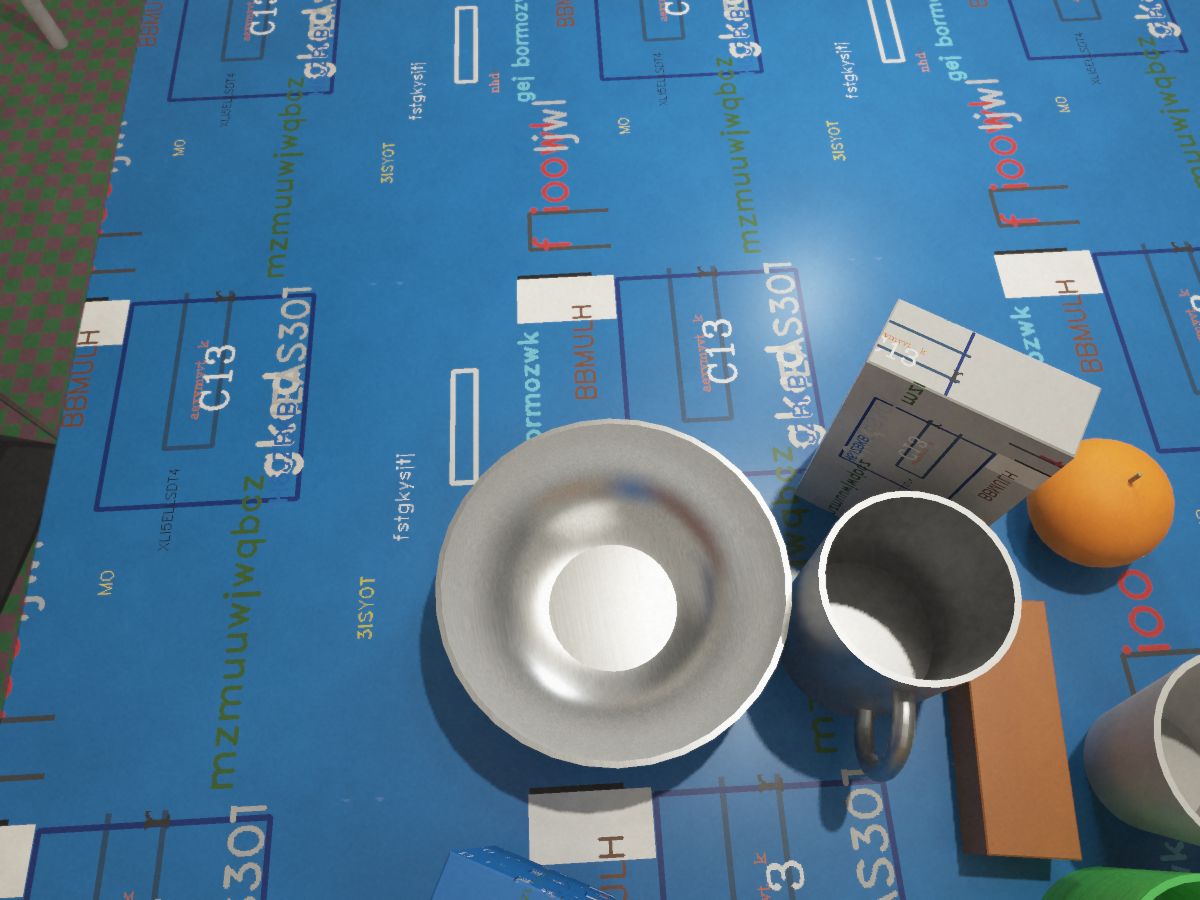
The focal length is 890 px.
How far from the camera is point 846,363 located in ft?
1.894

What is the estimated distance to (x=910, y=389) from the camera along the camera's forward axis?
0.389 metres

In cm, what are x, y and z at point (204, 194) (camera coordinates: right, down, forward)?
(-28.3, -18.3, 63.6)

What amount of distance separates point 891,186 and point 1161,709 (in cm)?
38.6

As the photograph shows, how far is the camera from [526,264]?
0.610m

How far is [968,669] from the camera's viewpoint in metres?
0.411

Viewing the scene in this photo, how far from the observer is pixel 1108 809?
47.0cm

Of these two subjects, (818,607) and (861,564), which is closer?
(818,607)

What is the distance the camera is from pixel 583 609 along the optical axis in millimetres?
511

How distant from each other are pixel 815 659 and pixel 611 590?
127 millimetres

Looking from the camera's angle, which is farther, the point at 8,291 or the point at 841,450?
the point at 8,291

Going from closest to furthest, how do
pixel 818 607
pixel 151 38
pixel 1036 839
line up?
pixel 818 607, pixel 1036 839, pixel 151 38

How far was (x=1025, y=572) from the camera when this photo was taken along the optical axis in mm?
521

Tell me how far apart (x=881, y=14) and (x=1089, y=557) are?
457 mm

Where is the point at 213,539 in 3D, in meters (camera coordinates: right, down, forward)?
(-0.232, 0.054, 0.534)

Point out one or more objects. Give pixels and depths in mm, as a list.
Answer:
- block (1014,753): 450 mm
- mug (900,614): 508 mm

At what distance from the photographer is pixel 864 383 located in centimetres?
40.4

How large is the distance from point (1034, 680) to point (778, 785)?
0.145 metres
